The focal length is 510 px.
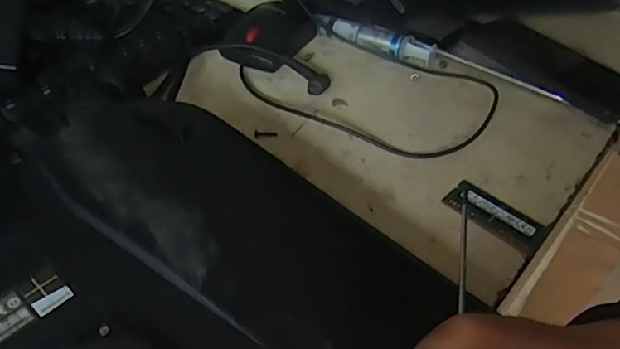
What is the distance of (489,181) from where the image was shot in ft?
1.192

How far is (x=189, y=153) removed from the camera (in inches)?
11.54

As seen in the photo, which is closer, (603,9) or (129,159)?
(129,159)

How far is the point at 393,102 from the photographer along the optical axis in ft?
1.376

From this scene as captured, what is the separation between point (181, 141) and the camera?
30.1 centimetres

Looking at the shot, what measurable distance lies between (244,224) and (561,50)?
0.344 metres

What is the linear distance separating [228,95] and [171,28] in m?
0.094

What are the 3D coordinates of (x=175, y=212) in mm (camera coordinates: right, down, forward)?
(-70, 20, 264)

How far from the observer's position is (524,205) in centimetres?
34.8

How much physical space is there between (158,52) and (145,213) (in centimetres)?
21.1

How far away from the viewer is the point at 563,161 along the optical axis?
1.227 feet

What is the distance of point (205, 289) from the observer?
241 mm

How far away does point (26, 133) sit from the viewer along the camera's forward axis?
0.340 m

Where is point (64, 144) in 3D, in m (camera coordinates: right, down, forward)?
(-0.144, -0.017, 0.297)

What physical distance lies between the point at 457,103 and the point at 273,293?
0.258 meters

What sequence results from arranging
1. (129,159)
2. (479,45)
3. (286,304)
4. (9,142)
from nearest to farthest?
(286,304) → (129,159) → (9,142) → (479,45)

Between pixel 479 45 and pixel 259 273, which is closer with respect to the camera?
pixel 259 273

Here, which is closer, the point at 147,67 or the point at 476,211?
the point at 476,211

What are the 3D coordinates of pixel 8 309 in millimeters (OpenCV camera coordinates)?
(-137, 61, 231)

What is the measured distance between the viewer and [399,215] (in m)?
0.341

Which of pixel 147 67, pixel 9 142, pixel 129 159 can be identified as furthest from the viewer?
pixel 147 67

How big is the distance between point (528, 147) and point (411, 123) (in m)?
0.090

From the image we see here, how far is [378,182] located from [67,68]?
9.82 inches
